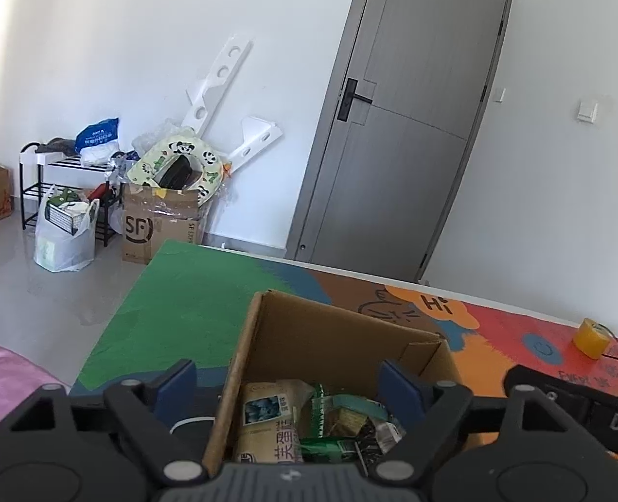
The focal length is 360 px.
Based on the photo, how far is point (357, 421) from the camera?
0.24 meters

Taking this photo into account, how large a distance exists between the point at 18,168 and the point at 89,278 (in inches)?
40.81

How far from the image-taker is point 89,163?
155.5 centimetres

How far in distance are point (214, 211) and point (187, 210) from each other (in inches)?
13.36

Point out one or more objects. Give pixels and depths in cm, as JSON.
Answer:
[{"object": "cardboard box", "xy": [342, 338], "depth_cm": 26.7}]

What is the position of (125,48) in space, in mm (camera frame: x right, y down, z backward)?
(-925, -1074, -1489)

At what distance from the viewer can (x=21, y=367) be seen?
0.47 metres

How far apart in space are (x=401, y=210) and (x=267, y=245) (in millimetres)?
780

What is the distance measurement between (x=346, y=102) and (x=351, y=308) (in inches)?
59.36

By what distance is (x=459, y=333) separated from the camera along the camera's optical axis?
19.24 inches

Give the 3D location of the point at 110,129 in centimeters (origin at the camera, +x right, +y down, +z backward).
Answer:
(-102.1, -65.8, -161.6)

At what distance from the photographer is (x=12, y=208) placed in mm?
1758

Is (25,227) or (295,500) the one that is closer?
(295,500)

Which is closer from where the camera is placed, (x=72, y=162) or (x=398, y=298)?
(x=398, y=298)

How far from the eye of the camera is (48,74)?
1.47 metres

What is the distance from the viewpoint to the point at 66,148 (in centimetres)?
156.4

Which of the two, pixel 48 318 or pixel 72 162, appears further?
pixel 72 162

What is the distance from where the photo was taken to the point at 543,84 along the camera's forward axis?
4.128 feet
